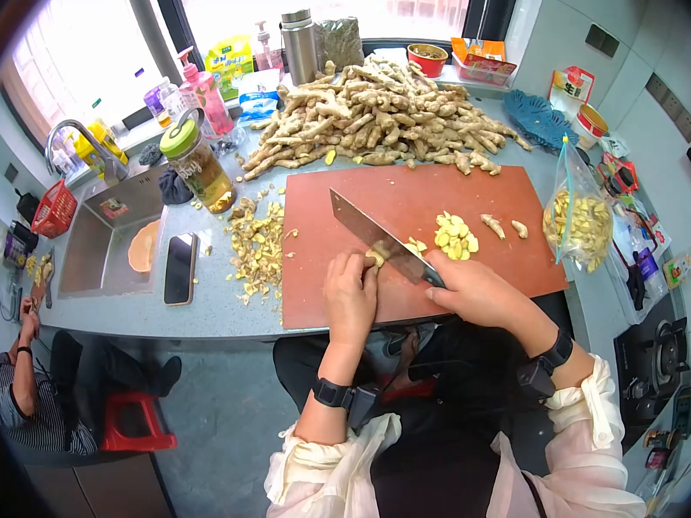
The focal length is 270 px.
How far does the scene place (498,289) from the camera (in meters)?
0.259

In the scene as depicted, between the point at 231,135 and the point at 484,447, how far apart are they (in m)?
0.924

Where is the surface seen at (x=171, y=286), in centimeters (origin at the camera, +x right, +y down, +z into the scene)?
(-34.7, 5.6, 44.3)

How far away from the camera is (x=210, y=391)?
1096 millimetres

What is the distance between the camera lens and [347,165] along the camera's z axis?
1.748ft

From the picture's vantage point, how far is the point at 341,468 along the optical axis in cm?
25.9

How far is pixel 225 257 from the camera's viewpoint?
46.4cm

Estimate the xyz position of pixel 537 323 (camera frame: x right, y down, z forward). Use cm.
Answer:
(21.5, 7.6, 23.5)

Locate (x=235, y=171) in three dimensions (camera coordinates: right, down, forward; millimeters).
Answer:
(-256, -198, 547)

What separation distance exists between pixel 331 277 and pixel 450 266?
161mm

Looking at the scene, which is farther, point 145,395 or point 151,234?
point 145,395

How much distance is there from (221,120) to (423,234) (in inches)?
22.37

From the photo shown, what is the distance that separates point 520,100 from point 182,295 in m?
1.037

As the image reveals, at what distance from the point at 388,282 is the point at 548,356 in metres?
0.265

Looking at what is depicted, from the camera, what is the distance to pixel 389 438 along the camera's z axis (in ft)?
1.278

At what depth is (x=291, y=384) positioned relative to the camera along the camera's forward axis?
1.956 ft

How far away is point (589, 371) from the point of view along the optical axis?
0.204m

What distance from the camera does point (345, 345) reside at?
1.160 ft

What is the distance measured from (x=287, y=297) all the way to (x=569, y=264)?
1.835 feet

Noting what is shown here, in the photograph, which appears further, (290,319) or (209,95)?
(209,95)

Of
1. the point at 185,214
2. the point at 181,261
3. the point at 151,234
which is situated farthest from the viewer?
the point at 151,234

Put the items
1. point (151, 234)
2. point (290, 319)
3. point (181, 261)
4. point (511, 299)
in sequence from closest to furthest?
point (511, 299) → point (290, 319) → point (181, 261) → point (151, 234)

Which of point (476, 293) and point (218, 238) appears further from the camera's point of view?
point (218, 238)
